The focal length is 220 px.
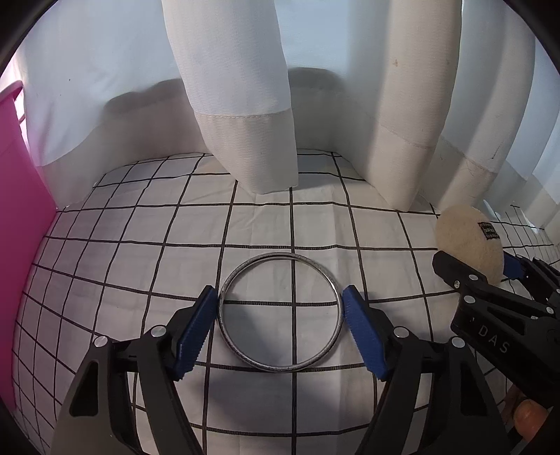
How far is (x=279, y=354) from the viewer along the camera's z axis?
0.106m

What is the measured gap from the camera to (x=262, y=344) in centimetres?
10.9

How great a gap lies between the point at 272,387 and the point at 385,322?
68 mm

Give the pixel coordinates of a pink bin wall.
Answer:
[20, 217]

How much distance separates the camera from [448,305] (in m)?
0.119

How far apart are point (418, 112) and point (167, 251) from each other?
196 mm

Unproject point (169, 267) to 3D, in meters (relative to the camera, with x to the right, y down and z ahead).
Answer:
(-0.076, 0.023, 0.134)

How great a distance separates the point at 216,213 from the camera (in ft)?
0.535

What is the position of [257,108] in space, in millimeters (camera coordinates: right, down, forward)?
(-14, -78, 117)

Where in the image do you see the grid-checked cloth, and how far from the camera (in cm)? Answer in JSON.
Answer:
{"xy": [140, 252], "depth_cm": 14.0}

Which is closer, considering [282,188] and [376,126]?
[376,126]

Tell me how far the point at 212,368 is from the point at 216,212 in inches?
4.43

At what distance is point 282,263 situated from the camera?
13.9 cm

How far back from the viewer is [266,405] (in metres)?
0.088

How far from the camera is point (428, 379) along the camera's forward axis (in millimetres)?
90

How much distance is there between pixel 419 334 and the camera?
0.109 metres

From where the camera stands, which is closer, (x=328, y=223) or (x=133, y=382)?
(x=133, y=382)

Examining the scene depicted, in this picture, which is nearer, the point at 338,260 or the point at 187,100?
the point at 338,260

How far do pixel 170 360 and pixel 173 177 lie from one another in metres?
0.179
